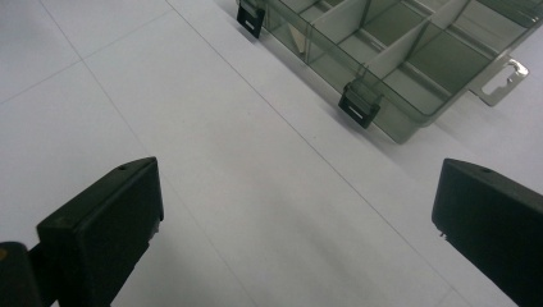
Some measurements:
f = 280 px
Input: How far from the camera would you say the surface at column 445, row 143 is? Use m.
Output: 0.195 m
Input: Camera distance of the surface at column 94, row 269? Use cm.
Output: 5.9 cm
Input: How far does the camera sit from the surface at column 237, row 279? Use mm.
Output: 164 mm
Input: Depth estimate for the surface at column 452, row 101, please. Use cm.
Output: 16.3 cm
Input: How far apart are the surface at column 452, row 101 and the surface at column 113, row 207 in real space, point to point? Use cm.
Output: 17.9 cm
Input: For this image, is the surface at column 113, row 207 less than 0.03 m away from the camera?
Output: No
